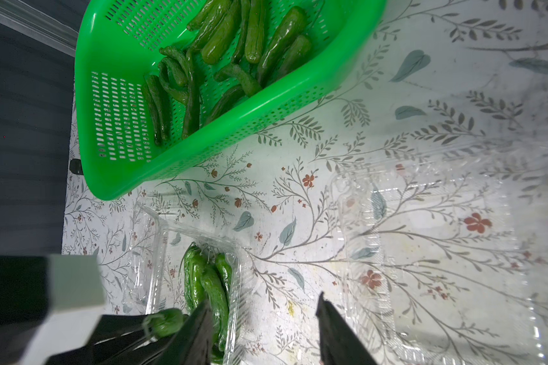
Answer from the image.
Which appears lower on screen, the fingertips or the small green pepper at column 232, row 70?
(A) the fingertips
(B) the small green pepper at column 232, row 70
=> A
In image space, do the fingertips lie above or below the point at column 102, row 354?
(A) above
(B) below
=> A
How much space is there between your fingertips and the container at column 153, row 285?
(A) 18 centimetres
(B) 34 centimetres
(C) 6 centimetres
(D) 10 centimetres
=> B
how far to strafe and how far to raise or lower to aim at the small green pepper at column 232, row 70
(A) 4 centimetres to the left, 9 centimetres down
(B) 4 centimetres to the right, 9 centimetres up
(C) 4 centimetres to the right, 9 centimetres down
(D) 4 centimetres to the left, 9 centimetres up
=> D
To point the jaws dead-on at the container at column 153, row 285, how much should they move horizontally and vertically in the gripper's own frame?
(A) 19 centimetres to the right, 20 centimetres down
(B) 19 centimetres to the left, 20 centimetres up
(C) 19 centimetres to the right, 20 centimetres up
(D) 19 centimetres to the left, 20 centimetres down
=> D
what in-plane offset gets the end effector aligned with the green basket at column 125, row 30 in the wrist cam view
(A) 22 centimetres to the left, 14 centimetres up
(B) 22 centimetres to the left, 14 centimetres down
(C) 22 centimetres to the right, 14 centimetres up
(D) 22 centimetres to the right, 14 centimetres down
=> A
